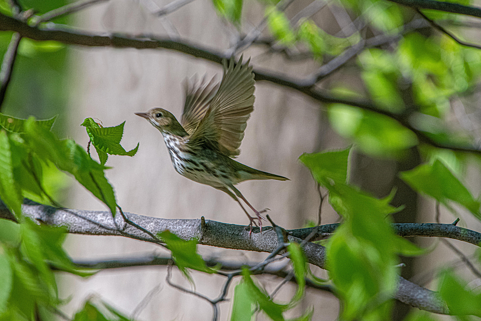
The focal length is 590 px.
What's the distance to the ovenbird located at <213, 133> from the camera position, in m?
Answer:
0.520
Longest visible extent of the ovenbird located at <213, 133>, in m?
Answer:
0.156
